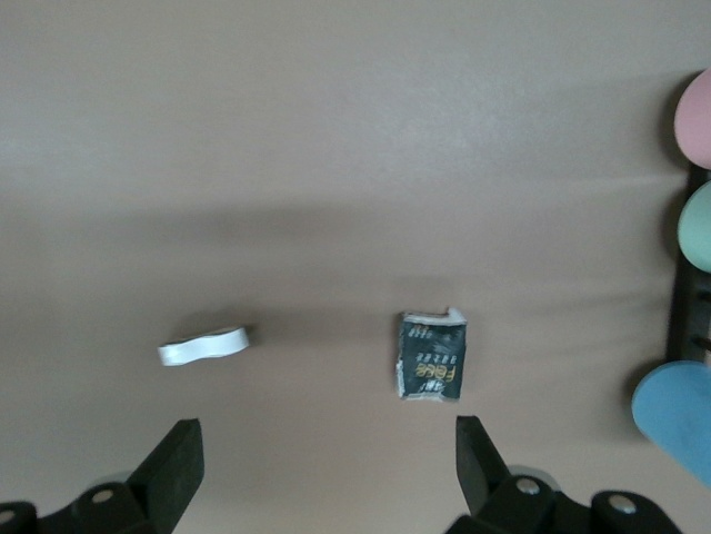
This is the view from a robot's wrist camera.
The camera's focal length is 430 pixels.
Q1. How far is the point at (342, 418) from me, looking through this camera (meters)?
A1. around 0.391 m

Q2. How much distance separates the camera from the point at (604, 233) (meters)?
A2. around 0.347 m

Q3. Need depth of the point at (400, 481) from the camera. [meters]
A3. around 0.405 m

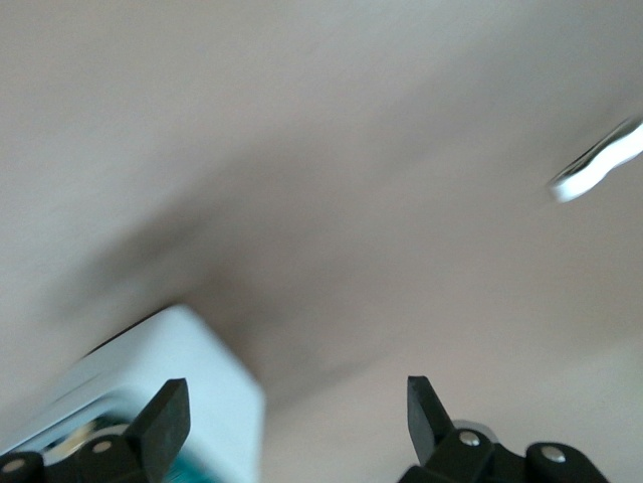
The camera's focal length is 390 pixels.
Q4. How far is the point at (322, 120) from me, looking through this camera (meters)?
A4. around 0.296 m

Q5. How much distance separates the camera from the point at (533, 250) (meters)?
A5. around 0.348 m

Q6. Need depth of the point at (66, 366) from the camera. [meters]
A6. around 0.370 m

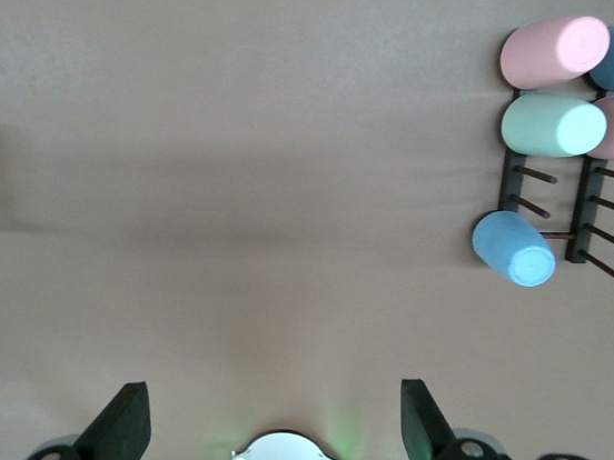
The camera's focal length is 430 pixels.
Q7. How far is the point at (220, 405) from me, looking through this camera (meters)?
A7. around 0.737 m

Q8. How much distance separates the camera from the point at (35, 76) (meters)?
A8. around 0.576 m

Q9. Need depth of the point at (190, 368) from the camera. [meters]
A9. around 0.716 m

